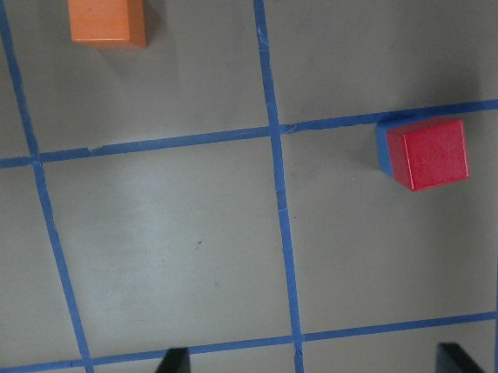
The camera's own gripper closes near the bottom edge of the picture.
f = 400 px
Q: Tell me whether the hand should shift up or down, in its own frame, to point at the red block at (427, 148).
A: Shift up.
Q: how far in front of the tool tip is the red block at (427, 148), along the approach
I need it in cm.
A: It's 16.9 cm.
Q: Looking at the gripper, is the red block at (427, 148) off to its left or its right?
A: It's right for the red block at (427, 148).
